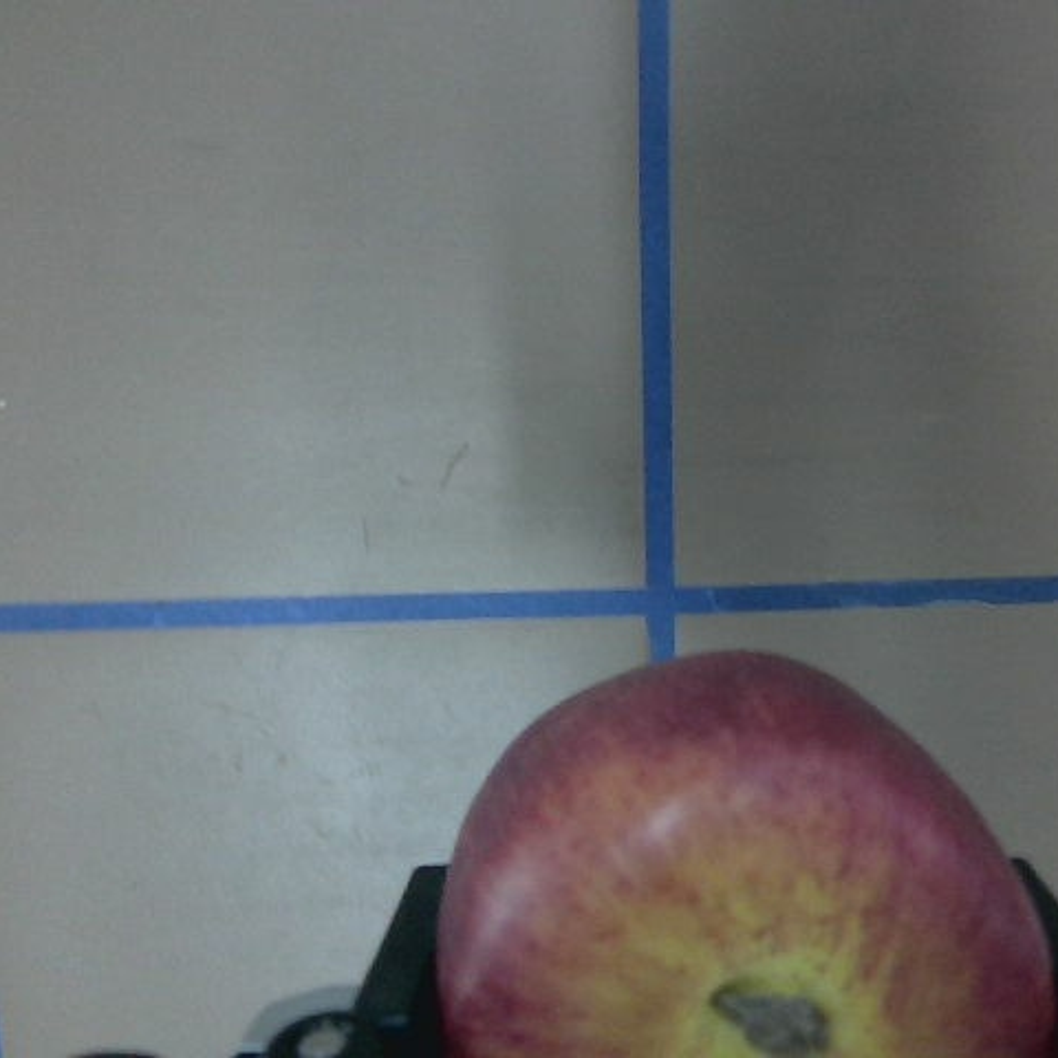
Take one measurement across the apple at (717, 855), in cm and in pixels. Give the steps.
Actual span ≈ 7.4 cm
Edge pixels: (452, 855), (1006, 855)
Span in the image = 1006 − 452 = 554 px
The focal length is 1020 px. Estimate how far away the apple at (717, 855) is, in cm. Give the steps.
Depth = focal length × actual span / span in the image = 1020 × 7.4 / 554 = 13.6 cm
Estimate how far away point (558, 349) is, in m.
0.343
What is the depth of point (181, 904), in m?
0.361
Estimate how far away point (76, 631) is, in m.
0.342
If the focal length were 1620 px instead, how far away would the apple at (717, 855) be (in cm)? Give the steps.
Depth = focal length × actual span / span in the image = 1620 × 7.4 / 554 = 21.6 cm
